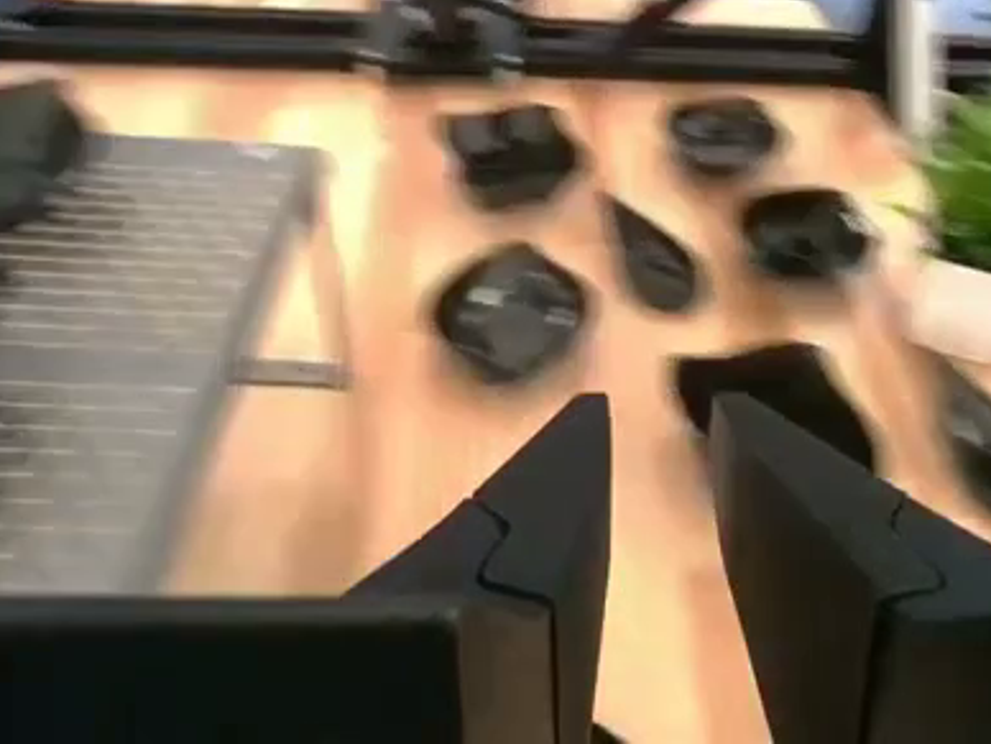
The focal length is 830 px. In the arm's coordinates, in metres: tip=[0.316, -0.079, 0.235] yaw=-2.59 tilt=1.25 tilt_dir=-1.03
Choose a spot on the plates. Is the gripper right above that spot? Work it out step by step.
Plates: pixel (512, 305)
Spot straight below the gripper: below the image
Offset right in the image ≈ -0.046 m
Offset up in the image ≈ 0.269 m
Image right, in the arm's axes = (cos(yaw), sin(yaw)) = (cos(-2.59), sin(-2.59)) = (-0.852, -0.524)
Image up, in the arm's axes = (-sin(yaw), cos(yaw)) = (0.524, -0.852)
Move = offset right × image right + offset up × image up = -0.046 × (-0.852, -0.524) + 0.269 × (0.524, -0.852) = (0.180, -0.205) m
Target = tip + move = (0.316, -0.079) + (0.180, -0.205) = (0.496, -0.284) m
Length of the move = √(0.180² + (-0.205)²) = 0.273 m
Lined up (within 0.02 m)? 0.273 ≥ 0.02, so no
